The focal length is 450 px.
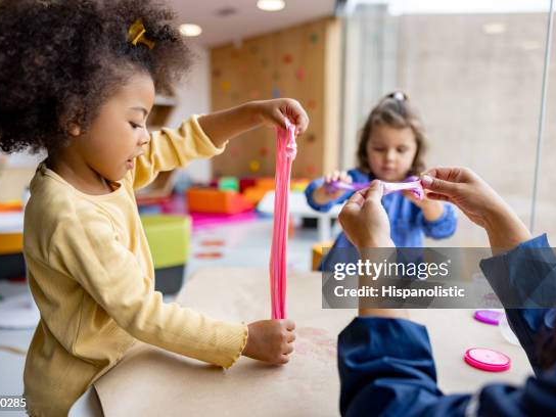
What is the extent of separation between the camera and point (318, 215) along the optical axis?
2538mm

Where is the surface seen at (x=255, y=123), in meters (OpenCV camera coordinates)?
(-0.04, -0.16, 0.85)

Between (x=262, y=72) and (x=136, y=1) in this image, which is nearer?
(x=136, y=1)

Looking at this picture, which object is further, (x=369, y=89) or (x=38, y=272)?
(x=369, y=89)

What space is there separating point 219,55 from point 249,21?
4.17ft

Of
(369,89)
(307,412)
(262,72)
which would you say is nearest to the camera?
(307,412)

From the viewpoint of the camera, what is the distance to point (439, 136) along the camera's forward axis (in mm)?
2719

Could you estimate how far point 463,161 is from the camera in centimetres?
248

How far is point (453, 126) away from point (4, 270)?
9.03 ft

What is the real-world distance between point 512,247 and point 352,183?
84cm

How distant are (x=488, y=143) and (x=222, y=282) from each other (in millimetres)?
1749

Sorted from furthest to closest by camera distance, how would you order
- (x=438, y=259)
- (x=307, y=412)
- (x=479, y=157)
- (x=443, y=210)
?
(x=479, y=157), (x=443, y=210), (x=438, y=259), (x=307, y=412)

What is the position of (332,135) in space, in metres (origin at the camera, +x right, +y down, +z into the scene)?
(0.66, -0.88, 5.46)

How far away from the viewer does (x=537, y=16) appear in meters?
1.66

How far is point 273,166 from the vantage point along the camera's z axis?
6040 millimetres

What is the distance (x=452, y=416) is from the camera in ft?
1.28

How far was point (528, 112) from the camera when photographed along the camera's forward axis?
1.89 m

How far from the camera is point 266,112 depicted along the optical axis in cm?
81

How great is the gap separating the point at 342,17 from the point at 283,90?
113 cm

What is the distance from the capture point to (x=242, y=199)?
16.2 ft

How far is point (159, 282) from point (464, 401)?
7.07 ft

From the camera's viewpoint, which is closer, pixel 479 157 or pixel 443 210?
pixel 443 210

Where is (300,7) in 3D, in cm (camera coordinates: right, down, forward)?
(24, -215, 483)
